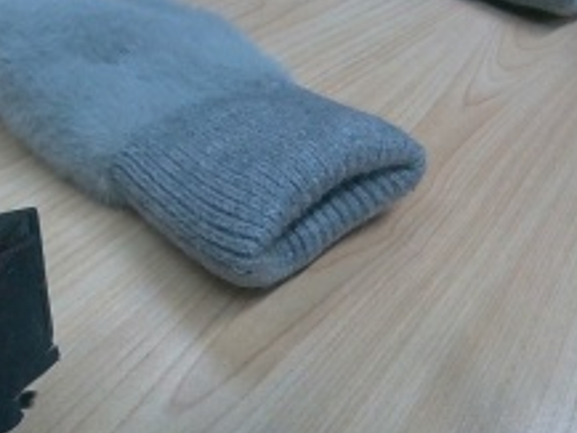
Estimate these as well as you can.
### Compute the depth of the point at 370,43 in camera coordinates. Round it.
It's about 30 centimeters away.

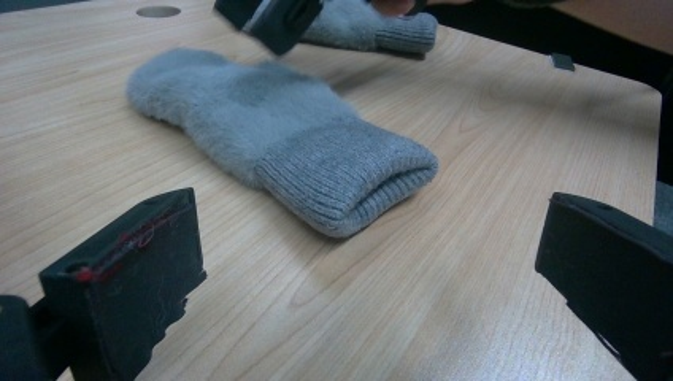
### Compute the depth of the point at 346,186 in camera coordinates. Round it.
It's about 16 centimeters away.

